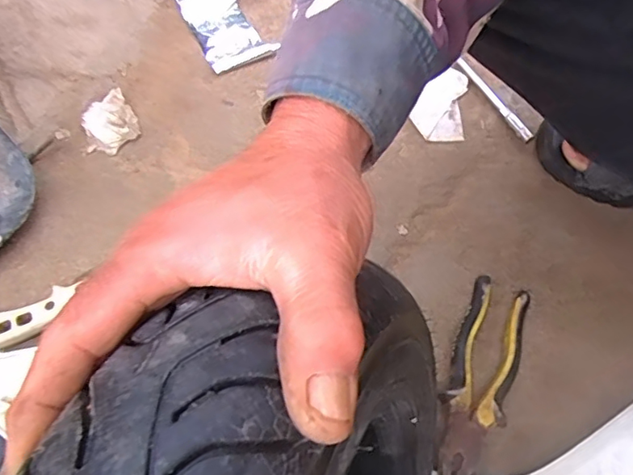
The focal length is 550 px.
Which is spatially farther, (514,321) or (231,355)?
(514,321)

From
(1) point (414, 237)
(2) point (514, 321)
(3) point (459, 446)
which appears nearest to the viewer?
(3) point (459, 446)

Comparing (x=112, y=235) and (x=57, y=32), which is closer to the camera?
(x=112, y=235)

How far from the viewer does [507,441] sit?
462 millimetres

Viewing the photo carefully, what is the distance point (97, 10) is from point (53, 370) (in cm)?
62.7

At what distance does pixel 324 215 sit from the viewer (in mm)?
182

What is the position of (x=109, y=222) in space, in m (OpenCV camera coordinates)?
(-0.204, -0.015, 0.543)

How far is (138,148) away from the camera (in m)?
0.594

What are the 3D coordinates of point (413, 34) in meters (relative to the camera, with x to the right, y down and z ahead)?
(0.042, -0.087, 0.234)

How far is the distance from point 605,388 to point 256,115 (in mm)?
438

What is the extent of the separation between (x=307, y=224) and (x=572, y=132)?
412 millimetres

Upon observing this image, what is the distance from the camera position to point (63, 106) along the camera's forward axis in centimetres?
61.8

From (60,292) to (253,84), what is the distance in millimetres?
300

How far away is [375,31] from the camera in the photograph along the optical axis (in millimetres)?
220

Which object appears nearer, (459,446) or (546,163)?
(459,446)

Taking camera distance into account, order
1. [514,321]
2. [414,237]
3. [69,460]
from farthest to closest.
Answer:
[414,237]
[514,321]
[69,460]

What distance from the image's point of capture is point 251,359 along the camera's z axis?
164 millimetres

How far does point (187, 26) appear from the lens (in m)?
0.670

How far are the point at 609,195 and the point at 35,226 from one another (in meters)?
0.577

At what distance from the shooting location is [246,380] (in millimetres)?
158

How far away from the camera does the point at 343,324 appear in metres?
0.159

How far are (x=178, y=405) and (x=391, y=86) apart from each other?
152 millimetres

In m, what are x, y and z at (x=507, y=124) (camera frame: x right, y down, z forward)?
(0.205, -0.121, 0.583)
